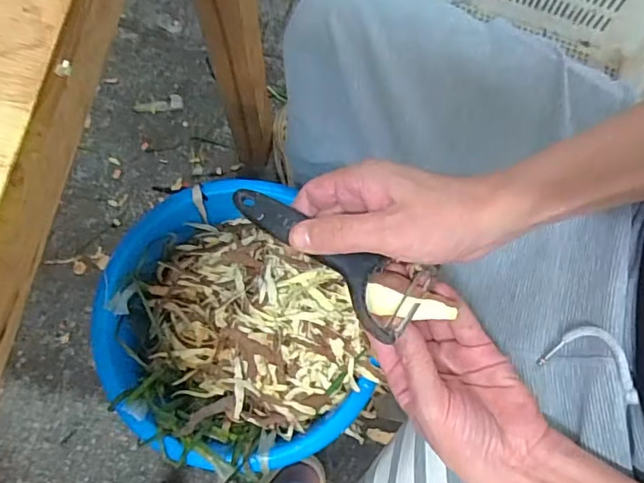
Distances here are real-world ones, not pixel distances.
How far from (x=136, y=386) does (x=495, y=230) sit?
48.2 centimetres

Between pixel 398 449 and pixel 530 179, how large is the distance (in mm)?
241

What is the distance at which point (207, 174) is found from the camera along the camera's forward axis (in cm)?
100.7

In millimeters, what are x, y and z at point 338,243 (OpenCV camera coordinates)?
(10, 1, 318)

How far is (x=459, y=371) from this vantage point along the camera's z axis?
366 mm

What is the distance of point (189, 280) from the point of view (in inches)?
27.99

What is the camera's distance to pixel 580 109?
424 millimetres

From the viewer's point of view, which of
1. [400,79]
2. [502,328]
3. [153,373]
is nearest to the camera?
[502,328]

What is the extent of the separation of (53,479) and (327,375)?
1.843 feet

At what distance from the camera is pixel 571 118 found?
42.6 cm

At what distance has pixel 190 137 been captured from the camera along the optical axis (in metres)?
1.02

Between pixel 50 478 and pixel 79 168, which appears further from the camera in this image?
pixel 79 168

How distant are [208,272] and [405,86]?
386mm

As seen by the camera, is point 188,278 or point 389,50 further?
point 188,278

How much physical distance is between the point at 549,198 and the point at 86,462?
0.86 metres

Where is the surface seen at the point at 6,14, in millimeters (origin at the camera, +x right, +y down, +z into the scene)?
(-137, -99, 228)

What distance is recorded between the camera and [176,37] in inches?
42.84

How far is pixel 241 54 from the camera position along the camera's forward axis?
69.9 cm

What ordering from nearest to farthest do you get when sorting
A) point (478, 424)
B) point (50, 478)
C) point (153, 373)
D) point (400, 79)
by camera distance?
point (478, 424)
point (400, 79)
point (153, 373)
point (50, 478)

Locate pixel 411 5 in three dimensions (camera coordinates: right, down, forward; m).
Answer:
(0.080, -0.210, 0.473)

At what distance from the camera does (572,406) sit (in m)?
0.36

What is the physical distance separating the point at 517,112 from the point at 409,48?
10.7cm
